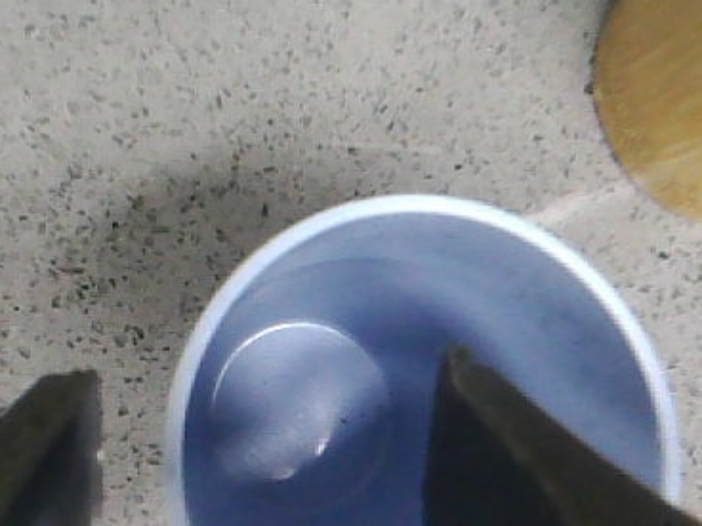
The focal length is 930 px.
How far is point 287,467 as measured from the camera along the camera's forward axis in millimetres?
233

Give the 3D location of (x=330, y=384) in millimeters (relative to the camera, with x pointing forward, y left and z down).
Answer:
(238, 5, 30)

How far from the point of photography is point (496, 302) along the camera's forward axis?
176 millimetres

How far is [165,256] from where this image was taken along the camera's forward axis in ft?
0.78

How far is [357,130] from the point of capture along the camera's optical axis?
253 millimetres

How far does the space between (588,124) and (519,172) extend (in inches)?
0.98

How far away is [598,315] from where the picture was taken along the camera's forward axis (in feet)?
0.50

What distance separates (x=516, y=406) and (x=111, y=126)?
0.16 meters

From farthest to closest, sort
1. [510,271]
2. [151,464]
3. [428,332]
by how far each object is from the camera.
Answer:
[151,464], [428,332], [510,271]

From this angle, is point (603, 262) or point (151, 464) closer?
point (151, 464)

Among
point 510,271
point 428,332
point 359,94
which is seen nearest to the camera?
point 510,271

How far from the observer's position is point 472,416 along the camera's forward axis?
0.11 meters

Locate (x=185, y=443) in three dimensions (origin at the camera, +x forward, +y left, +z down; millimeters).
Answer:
(135, 24, 26)

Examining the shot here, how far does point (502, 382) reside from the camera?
114 millimetres

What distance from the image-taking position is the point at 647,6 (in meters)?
0.24

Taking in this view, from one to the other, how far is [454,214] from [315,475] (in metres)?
0.11

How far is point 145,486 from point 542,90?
151mm

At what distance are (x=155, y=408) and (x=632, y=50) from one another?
0.15 meters

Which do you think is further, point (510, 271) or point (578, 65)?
point (578, 65)

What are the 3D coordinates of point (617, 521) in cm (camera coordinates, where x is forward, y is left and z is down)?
(8.4, -2.2, 2.2)

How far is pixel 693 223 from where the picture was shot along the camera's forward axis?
0.27 metres

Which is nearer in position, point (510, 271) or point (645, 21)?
point (510, 271)
